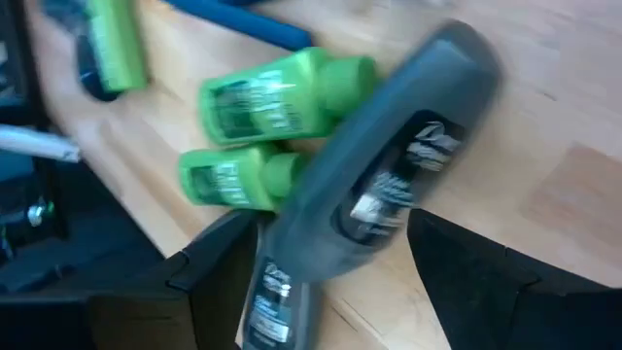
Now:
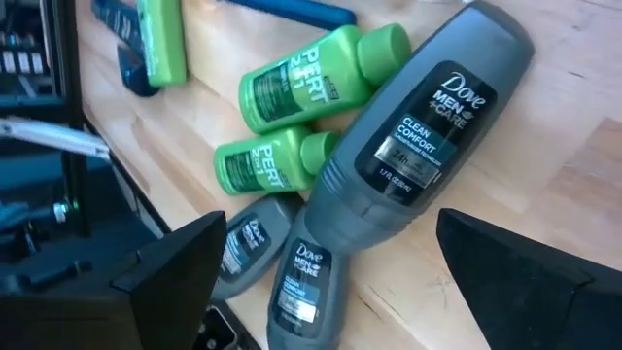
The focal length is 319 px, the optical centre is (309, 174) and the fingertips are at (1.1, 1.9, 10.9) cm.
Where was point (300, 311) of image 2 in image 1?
[273, 331]
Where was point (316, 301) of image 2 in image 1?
[288, 321]
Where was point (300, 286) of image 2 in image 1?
[272, 306]
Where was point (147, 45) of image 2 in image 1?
[101, 47]
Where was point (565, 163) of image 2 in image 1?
[535, 188]
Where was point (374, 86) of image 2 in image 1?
[337, 117]
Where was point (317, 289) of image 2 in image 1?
[288, 309]
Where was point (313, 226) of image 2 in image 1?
[282, 250]
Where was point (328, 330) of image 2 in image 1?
[302, 348]
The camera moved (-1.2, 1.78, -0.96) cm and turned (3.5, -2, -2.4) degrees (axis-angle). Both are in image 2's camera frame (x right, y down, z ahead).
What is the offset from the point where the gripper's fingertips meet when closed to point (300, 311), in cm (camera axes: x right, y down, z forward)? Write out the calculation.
In image 1: (273, 331)
Lens distortion: small
Corrected for the turn = (273, 331) rotated by (-3.5, 2, 2.4) degrees = (276, 354)
Shift in y = 354 - 311 = 43 px
Pixels from centre = 354 - 174 = 180 px
Depth = (focal length * move down - pixels from centre * move ahead) / shift = (319 * 1.78 - 180 * (-0.96)) / 43 = (567.82 - (-172.8)) / 43 = 740.62 / 43 = 17.2 cm
Right of the camera = (x - centre x) * depth / focal length = (300 - 309) * 17.2 / 319 = -0.5 cm
Down from the camera = (y - centre y) * depth / focal length = (311 - 174) * 17.2 / 319 = 7.4 cm
Offset = (right, down, depth) - fingertips = (-0.5, 7.4, 17.2) - (1.1, 1.9, 10.9) = (-1.6, 5.5, 6.3) cm
Between the fingers? no
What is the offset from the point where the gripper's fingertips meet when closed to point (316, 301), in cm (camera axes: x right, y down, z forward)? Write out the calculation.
In image 1: (288, 321)
Lens distortion: small
Corrected for the turn = (288, 321) rotated by (-3.5, 2, 2.4) degrees = (292, 344)
Shift in y = 344 - 301 = 43 px
Pixels from centre = 344 - 174 = 170 px
Depth = (focal length * move down - pixels from centre * move ahead) / shift = (319 * 1.78 - 170 * (-0.96)) / 43 = (567.82 - (-163.2)) / 43 = 731.02 / 43 = 17.0 cm
Right of the camera = (x - centre x) * depth / focal length = (316 - 309) * 17.0 / 319 = 0.4 cm
Down from the camera = (y - centre y) * depth / focal length = (301 - 174) * 17.0 / 319 = 6.8 cm
Offset = (right, down, depth) - fingertips = (0.4, 6.8, 17.0) - (1.1, 1.9, 10.9) = (-0.7, 4.9, 6.1) cm
Between the fingers? no
